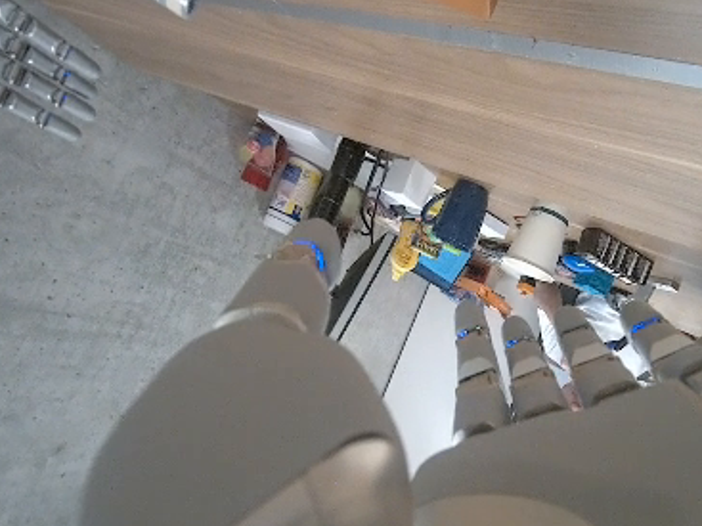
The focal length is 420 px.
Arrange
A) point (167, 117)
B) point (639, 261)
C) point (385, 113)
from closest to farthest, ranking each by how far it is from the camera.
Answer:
point (385, 113), point (639, 261), point (167, 117)

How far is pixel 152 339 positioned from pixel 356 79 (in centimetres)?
95.2

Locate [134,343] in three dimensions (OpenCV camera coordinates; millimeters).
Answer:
(-520, 191, 1170)

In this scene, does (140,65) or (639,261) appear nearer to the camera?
(639,261)

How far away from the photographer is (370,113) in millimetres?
553

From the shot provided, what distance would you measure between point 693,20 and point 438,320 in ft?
7.478

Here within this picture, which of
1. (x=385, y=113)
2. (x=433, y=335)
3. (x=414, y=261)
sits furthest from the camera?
(x=433, y=335)

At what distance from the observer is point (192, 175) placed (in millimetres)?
1150

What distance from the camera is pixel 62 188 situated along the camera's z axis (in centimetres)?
95.5

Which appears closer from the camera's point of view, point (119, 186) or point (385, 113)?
point (385, 113)

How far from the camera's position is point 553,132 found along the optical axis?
0.364m

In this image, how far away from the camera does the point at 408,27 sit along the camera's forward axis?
0.346m

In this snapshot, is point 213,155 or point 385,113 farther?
point 213,155

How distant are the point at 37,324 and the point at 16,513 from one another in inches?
17.05

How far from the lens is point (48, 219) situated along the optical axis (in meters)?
0.954

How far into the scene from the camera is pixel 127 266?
3.595 ft

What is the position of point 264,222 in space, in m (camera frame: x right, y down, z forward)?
(-0.233, -0.102, 1.318)

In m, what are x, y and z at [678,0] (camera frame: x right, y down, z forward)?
(0.164, -0.121, 0.196)

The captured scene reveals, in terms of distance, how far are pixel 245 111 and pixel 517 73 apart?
960 millimetres

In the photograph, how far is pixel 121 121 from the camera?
100.2cm

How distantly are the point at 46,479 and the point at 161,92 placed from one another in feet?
2.812

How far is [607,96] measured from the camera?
286 millimetres

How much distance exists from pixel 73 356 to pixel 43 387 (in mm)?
76
